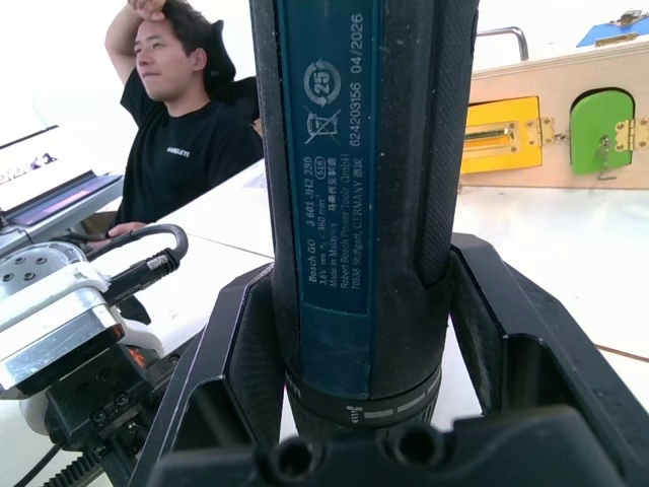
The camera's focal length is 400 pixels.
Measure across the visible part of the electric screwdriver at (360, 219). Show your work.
True size: about 3.2 cm
Edges: (273, 219), (452, 219)
Size in the image = 452 - 273 = 179 px
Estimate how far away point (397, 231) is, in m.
0.066
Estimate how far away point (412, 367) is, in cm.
8.0
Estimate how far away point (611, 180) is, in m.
0.358
